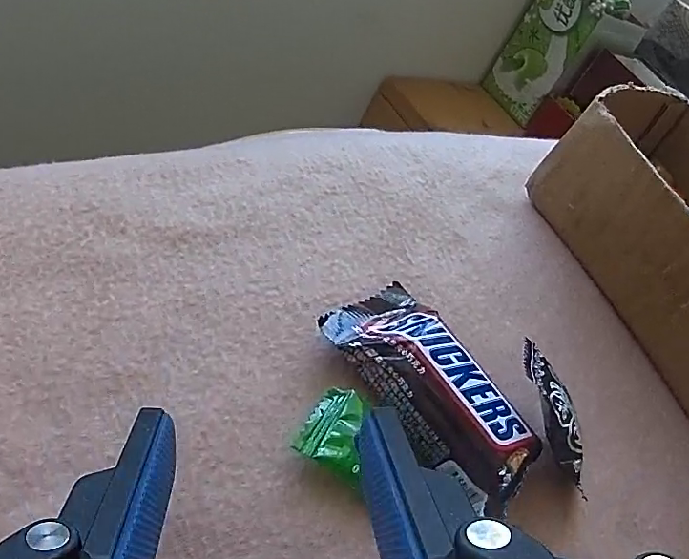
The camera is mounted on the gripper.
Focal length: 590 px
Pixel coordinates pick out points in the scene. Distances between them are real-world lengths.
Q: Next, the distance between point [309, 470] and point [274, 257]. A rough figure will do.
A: It's about 7 cm.
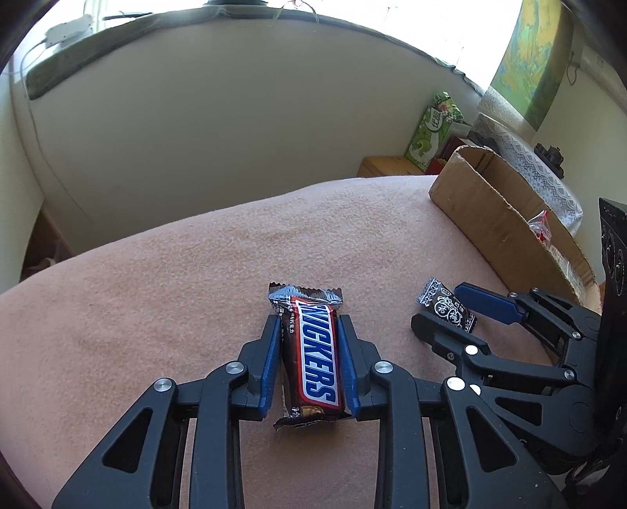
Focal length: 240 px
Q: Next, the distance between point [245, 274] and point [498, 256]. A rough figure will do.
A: It's about 22 cm.
